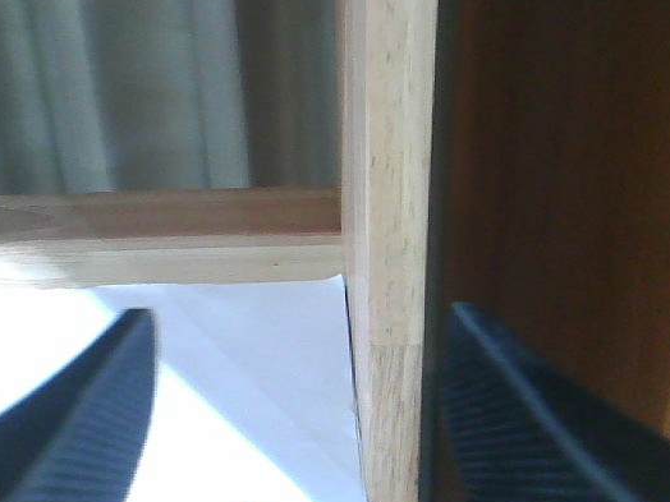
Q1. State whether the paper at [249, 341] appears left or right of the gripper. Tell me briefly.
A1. Hmm, left.

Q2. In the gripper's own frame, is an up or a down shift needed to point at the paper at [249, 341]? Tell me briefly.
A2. Move down.

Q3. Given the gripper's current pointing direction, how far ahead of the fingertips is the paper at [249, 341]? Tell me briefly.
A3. 7.0 inches in the pointing direction.

